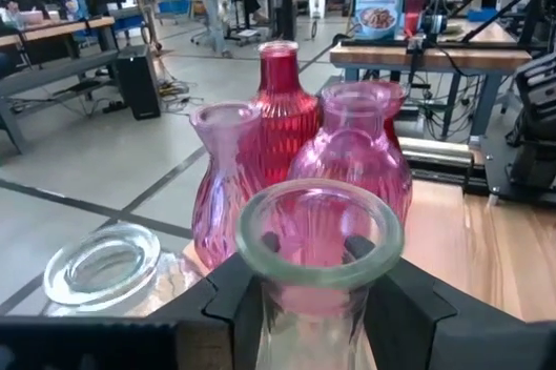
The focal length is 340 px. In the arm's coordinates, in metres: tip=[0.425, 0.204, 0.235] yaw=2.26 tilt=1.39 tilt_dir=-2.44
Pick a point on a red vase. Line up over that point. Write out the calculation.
Red vase: pixel (289, 106)
Spot straight below the gripper: (315, 251)
Gap right in the picture ≈ -0.007 m
Gap up in the picture ≈ 0.149 m
Picture right, in the arm's axes = (cos(yaw), sin(yaw)) = (cos(2.26), sin(2.26)) = (-0.636, 0.772)
Picture up, in the arm's axes = (-sin(yaw), cos(yaw)) = (-0.772, -0.636)
Move = gap right × picture right + gap up × picture up = -0.007 × (-0.636, 0.772) + 0.149 × (-0.772, -0.636) = (-0.111, -0.100) m
Goal = tip + move = (0.425, 0.204) + (-0.111, -0.100) = (0.314, 0.104) m
Distance to move = √((-0.111)² + (-0.100)²) = 0.149 m
Lined up already (within 0.02 m)? 0.149 ≥ 0.02, so no
